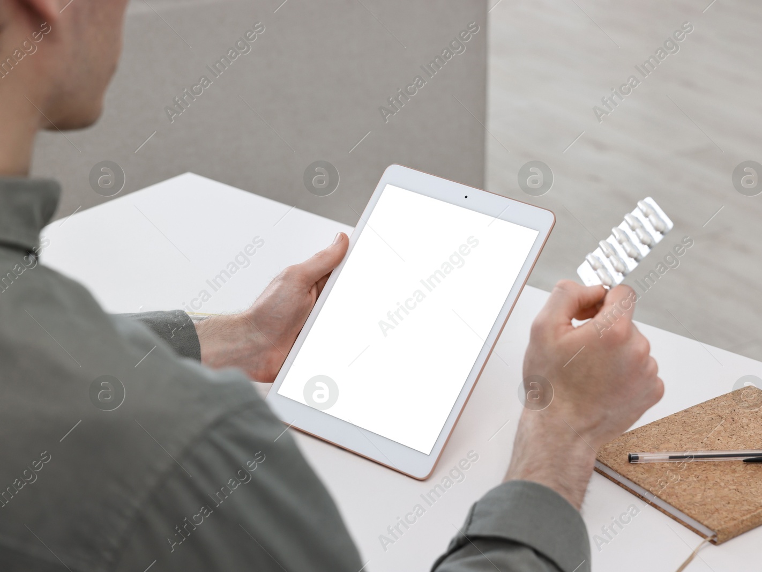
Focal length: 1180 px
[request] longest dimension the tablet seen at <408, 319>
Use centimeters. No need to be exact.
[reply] 23 cm
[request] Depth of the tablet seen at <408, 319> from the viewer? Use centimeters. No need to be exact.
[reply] 93 cm
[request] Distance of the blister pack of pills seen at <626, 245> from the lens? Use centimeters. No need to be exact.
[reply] 84 cm
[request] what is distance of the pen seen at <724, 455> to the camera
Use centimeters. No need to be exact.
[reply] 86 cm
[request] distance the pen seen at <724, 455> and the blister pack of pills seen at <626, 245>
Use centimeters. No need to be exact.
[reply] 17 cm
